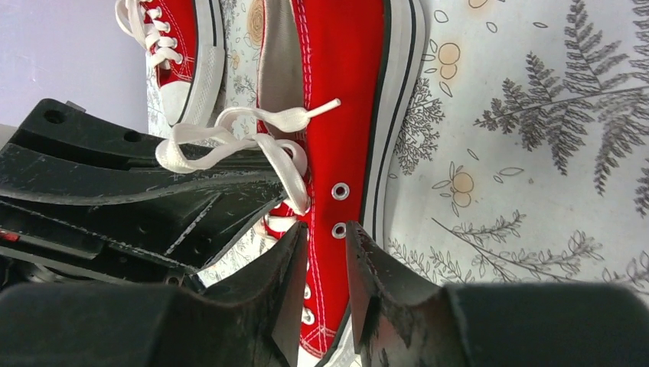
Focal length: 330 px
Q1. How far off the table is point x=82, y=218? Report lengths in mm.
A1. 138

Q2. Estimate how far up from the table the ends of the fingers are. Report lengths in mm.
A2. 55

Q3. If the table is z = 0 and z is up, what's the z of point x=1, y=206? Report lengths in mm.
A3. 163

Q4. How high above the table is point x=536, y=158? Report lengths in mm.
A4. 0

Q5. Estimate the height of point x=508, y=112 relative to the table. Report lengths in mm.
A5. 0

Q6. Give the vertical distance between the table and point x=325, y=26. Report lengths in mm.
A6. 55

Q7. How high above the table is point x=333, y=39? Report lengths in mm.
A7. 52

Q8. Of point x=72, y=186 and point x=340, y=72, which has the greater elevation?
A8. point x=72, y=186

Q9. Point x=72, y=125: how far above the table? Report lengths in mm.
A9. 136

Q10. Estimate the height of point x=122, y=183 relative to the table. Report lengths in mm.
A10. 123

